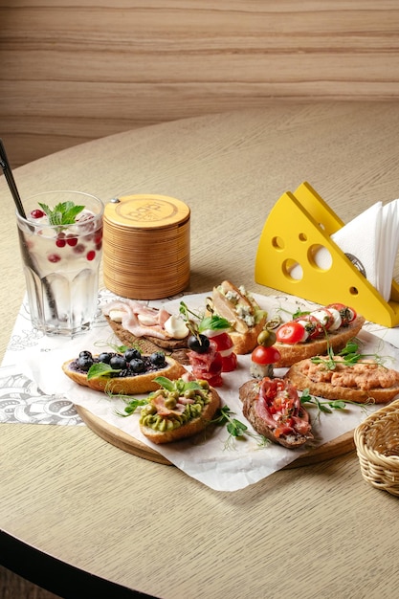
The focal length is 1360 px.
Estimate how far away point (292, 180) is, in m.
1.712
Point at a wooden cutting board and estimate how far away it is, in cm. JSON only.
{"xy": [155, 455], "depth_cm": 117.3}
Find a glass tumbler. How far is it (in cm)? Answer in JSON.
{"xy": [62, 259], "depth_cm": 134.8}
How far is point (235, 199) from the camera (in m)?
1.665
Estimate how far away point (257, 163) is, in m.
1.765
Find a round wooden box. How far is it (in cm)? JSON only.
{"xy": [146, 246], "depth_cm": 141.0}
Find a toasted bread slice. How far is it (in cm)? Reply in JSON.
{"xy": [125, 381], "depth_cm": 123.9}
